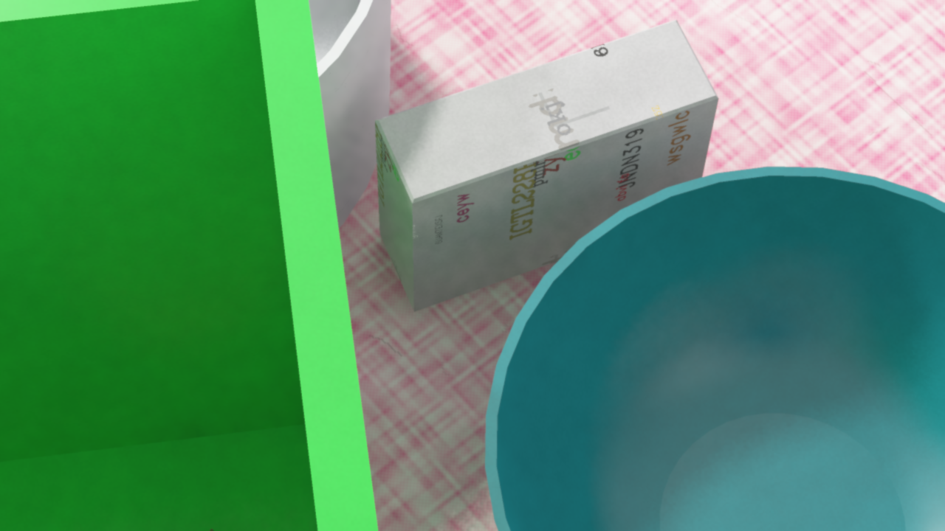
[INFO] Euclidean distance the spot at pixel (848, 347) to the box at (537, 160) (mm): 111
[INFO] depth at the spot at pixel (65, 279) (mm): 560
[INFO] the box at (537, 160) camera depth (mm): 625
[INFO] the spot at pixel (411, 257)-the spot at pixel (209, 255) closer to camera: spot at pixel (209, 255)
